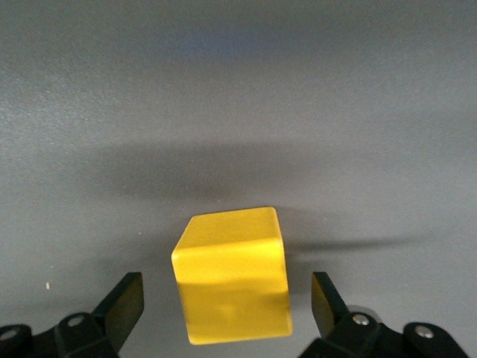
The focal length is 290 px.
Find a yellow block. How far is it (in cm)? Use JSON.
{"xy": [227, 253], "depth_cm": 12.7}
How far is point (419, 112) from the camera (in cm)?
16.0
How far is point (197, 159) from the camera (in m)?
0.170
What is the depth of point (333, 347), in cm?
8.4
